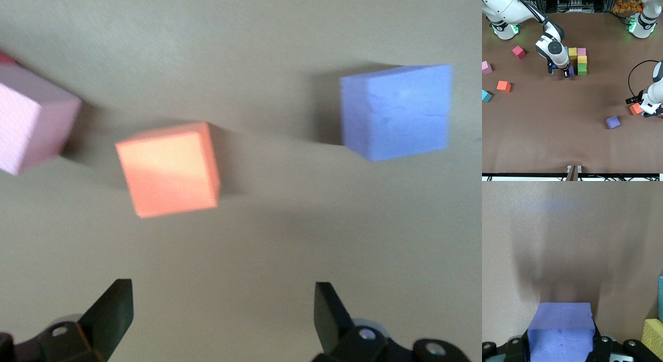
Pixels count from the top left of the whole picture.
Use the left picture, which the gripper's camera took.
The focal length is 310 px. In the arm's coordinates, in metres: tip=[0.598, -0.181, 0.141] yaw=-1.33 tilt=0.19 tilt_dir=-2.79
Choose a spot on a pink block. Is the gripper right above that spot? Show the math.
Pink block: at (21, 120)
Where the gripper would land: (229, 202)
Error right in the image: about -0.143 m
Error up in the image: about 0.090 m
Image right, in the arm's axes = (cos(yaw), sin(yaw)) = (cos(-1.33), sin(-1.33)) = (0.238, -0.971)
Image up, in the arm's axes = (-sin(yaw), cos(yaw)) = (0.971, 0.238)
Move = error right * image right + error up * image up = -0.143 * (0.238, -0.971) + 0.090 * (0.971, 0.238) = (0.053, 0.160) m
Goal = tip + move = (0.598, -0.181) + (0.053, 0.160) = (0.651, -0.021) m
Length of the move = sqrt(0.053^2 + 0.160^2) = 0.169 m
Lined up (within 0.02 m)? 0.169 >= 0.02, so no
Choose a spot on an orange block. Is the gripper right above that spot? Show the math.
Orange block: at (169, 180)
Where the gripper would land: (229, 202)
Error right in the image: about -0.043 m
Error up in the image: about 0.042 m
Image right, in the arm's axes = (cos(yaw), sin(yaw)) = (cos(-1.33), sin(-1.33)) = (0.238, -0.971)
Image up, in the arm's axes = (-sin(yaw), cos(yaw)) = (0.971, 0.238)
Move = error right * image right + error up * image up = -0.043 * (0.238, -0.971) + 0.042 * (0.971, 0.238) = (0.031, 0.052) m
Goal = tip + move = (0.598, -0.181) + (0.031, 0.052) = (0.629, -0.129) m
Length of the move = sqrt(0.031^2 + 0.052^2) = 0.061 m
Lined up (within 0.02 m)? 0.061 >= 0.02, so no
